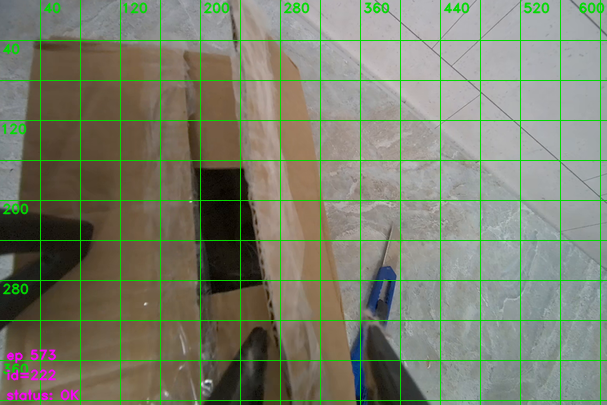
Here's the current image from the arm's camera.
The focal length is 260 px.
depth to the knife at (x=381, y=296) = 31 cm
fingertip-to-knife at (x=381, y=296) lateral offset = Right by 9 cm
